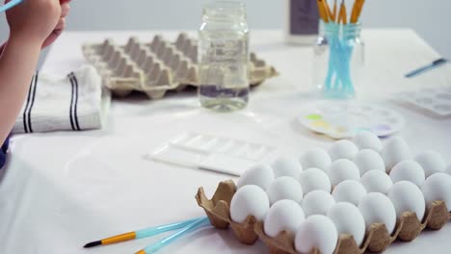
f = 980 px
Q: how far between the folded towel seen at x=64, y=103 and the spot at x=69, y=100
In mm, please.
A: Somewhere around 12 mm.
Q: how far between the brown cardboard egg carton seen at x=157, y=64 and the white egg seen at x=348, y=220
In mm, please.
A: Somewhere around 616 mm.
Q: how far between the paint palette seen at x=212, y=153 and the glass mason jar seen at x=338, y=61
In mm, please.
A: Somewhere around 322 mm.
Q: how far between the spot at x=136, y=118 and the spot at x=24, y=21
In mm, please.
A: Somewhere around 327 mm.
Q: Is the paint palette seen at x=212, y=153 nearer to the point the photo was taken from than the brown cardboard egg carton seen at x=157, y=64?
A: Yes.
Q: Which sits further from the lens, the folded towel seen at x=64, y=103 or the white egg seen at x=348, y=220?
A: The folded towel, by depth.
